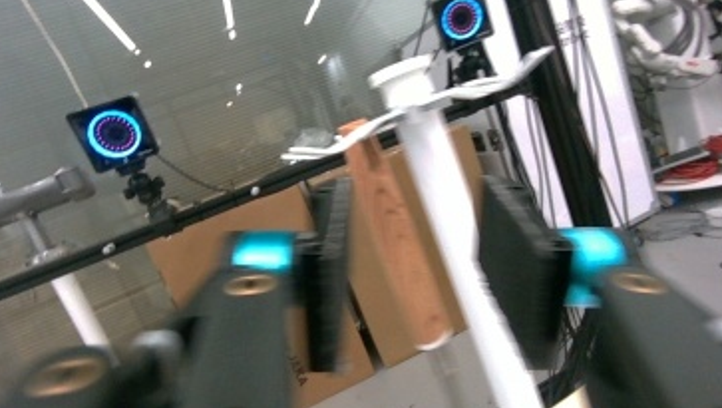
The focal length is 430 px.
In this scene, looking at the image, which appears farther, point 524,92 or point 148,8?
point 148,8

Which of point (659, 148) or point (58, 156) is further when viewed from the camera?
point (659, 148)

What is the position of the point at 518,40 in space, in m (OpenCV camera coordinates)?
(0.429, -0.446, 1.159)

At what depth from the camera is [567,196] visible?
1.227 metres

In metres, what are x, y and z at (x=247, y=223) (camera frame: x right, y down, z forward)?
(-0.453, 0.079, 1.745)

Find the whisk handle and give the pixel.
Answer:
[394,235]

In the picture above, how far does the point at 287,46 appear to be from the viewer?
2543 mm

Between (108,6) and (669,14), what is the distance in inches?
117.82

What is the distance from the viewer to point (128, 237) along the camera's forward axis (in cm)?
98.4

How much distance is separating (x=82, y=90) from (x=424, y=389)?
2267 millimetres

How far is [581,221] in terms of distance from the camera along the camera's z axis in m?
1.220

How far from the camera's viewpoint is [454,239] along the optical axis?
0.180 meters

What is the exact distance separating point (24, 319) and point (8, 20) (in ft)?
5.037

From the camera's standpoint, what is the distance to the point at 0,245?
2.239 metres

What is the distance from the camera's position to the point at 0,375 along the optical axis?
228.9 centimetres

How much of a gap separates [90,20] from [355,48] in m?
1.435

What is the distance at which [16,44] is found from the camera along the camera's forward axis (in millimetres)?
2206

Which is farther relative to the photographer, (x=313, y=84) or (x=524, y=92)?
(x=313, y=84)
